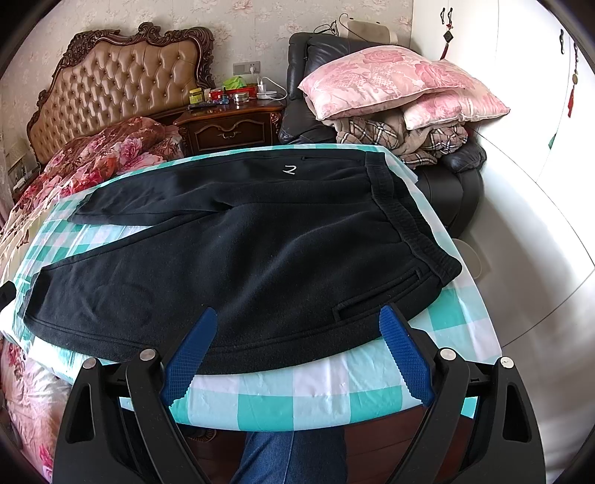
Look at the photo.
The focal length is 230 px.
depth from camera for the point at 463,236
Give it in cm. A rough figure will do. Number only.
94
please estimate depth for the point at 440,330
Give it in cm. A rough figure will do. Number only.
23
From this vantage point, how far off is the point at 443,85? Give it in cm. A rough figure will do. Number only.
51
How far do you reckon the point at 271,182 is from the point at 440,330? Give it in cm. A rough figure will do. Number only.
33
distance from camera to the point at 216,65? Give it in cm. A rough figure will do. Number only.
105
